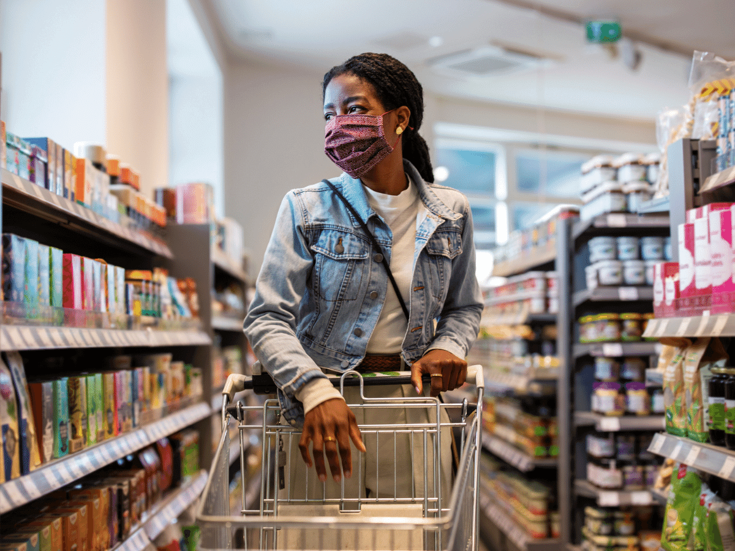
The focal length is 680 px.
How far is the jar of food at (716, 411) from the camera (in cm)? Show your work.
Edge pixels: (718, 367), (716, 445)
Physical span ~ 22.9 cm
Apparent span = sqrt((718 - 716)**2 + (445 - 367)**2) = 78 px
Distance = focal length * physical span / apparent span = 680 * 22.9 / 78 = 199.6 cm
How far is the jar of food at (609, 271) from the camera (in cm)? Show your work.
Edge pixels: (597, 272), (622, 272)
Physical span ~ 13.3 cm
Apparent span = 622 - 597 = 25 px
Distance = focal length * physical span / apparent span = 680 * 13.3 / 25 = 361.8 cm
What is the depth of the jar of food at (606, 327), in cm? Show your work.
Edge pixels: (607, 312), (607, 341)
Physical span ~ 15.5 cm
Apparent span = 341 - 312 = 29 px
Distance = focal length * physical span / apparent span = 680 * 15.5 / 29 = 363.4 cm
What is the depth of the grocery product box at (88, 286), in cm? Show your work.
Edge pixels: (87, 257), (87, 310)
Physical span ~ 18.2 cm
Apparent span = 310 - 257 = 53 px
Distance = focal length * physical span / apparent span = 680 * 18.2 / 53 = 233.5 cm
